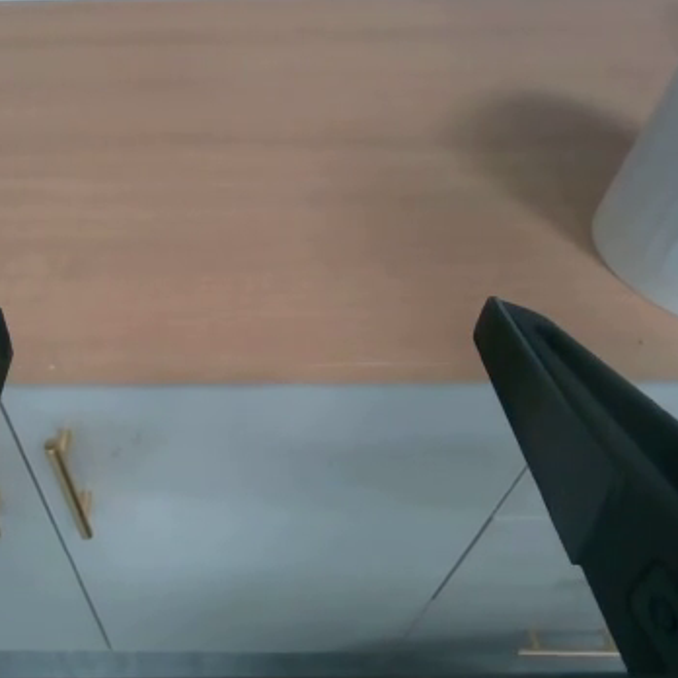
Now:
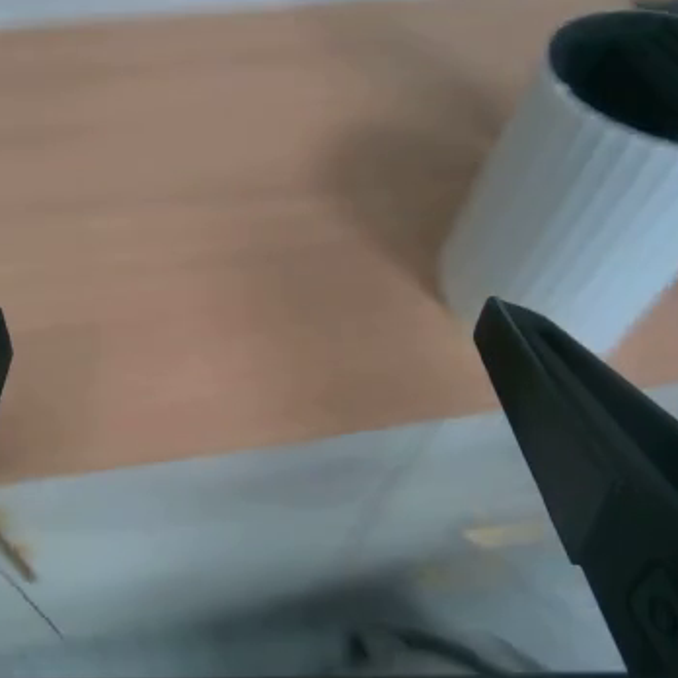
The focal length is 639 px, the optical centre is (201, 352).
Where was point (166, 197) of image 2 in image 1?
[289, 138]
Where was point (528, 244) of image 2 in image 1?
out of view
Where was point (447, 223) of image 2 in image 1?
[602, 187]
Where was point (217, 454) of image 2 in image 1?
[321, 375]
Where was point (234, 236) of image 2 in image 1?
[359, 178]
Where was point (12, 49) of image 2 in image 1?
[150, 13]
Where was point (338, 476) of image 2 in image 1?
[449, 460]
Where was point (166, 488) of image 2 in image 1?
[254, 429]
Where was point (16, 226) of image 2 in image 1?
[132, 149]
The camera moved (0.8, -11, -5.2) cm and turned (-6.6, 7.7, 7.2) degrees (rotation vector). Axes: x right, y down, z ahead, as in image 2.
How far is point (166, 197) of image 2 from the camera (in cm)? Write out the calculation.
In image 1: (289, 138)
Lens distortion: small
Without the rotation = (289, 138) rotated by (6.6, -7.7, -7.2) degrees = (172, 50)
Disparity in y = 50 - 197 = -147 px
Pixels from centre = 50 - 352 = -302 px
Depth = (focal length · move down - pixels from centre · move ahead) / disparity = (639 · (-11) - (-302) · (-5.2)) / (-147) = (-7029 - 1570.4) / (-147) = -8599.4 / (-147) = 58.5 cm
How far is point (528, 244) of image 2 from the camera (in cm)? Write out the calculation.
In image 1: out of view, so can't triangulate
Depth by eye ≈ 43.8 cm
